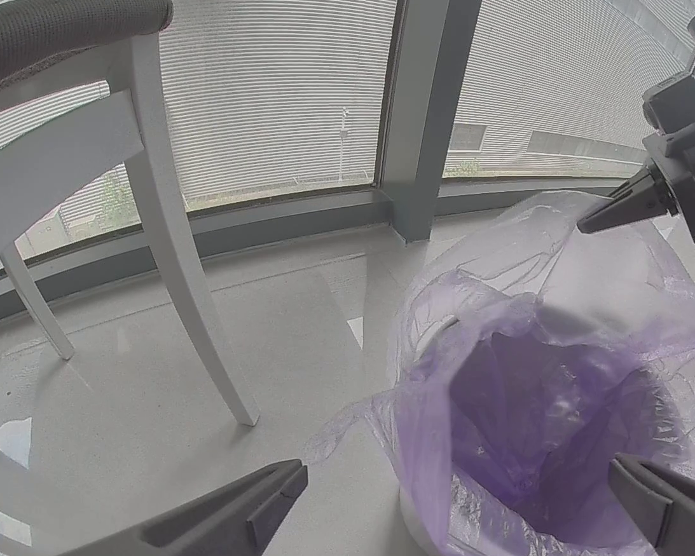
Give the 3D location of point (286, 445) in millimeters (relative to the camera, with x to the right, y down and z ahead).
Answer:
(-86, 208, 398)

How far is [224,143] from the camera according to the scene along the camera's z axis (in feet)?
2.072

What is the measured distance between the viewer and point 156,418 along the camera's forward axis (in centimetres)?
42.0

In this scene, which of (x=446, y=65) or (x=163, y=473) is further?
(x=446, y=65)

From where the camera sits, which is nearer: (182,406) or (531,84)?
(182,406)

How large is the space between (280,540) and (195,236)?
52.4cm

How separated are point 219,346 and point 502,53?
851 mm

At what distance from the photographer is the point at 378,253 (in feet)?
2.259

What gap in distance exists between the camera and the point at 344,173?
29.52 inches

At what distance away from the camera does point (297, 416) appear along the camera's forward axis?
0.428 metres

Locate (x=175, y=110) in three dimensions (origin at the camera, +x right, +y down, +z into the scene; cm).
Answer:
(-32.3, -29.5, 55.9)

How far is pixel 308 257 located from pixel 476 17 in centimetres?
53.5

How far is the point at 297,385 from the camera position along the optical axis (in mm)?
463

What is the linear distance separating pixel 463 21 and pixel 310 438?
0.671 meters

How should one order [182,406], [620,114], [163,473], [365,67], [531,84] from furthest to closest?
[620,114] > [531,84] > [365,67] > [182,406] > [163,473]

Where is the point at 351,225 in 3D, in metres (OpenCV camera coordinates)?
(0.008, -0.116, 0.746)

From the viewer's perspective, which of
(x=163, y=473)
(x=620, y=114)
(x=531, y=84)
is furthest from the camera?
(x=620, y=114)

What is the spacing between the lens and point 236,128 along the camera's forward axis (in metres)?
0.621

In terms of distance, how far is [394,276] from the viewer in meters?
0.636

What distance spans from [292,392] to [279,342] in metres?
0.091

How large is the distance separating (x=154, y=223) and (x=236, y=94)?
0.462 m

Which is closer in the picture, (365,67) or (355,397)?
(355,397)

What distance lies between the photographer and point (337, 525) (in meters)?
0.322
